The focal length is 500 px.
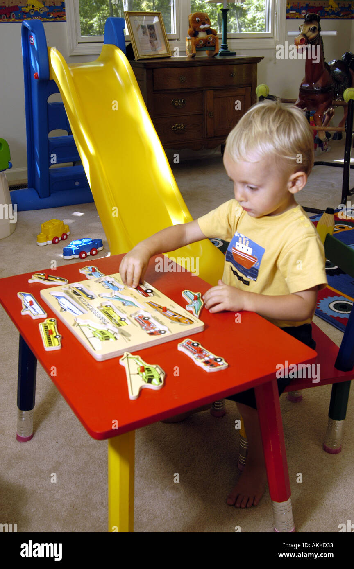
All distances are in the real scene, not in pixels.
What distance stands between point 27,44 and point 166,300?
242cm

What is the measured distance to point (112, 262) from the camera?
46.0 inches

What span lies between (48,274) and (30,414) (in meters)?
0.41

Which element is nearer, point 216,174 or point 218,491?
point 218,491

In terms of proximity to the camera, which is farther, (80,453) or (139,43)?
(139,43)

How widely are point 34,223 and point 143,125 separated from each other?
40.6 inches

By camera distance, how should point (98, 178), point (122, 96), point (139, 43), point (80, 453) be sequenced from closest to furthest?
point (80, 453), point (98, 178), point (122, 96), point (139, 43)

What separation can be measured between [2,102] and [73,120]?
1.62 metres

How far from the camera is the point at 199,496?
3.67ft

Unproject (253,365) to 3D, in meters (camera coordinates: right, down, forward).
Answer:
(0.12, 0.12, 0.77)

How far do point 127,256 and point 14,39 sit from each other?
2.82m

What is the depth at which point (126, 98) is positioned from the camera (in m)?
2.18

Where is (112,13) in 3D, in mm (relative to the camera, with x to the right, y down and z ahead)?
(-459, -1919, 3549)

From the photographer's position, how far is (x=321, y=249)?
97 cm

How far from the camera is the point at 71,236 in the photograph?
8.64 feet

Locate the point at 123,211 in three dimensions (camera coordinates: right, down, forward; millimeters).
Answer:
(-188, -253, 1750)

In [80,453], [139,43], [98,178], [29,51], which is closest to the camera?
[80,453]

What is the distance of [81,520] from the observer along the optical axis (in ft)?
3.48

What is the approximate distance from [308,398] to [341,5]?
4.43 m

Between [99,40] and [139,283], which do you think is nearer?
[139,283]

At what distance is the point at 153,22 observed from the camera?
3.49 m

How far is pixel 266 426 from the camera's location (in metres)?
0.91
